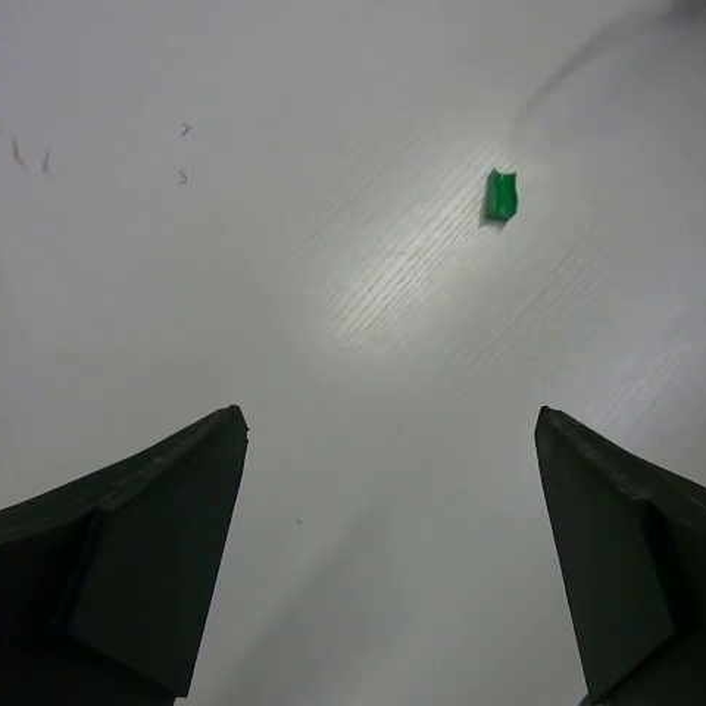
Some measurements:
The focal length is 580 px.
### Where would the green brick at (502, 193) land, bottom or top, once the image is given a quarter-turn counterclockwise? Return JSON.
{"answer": "top"}

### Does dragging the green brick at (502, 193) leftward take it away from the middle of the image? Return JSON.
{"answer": "no"}

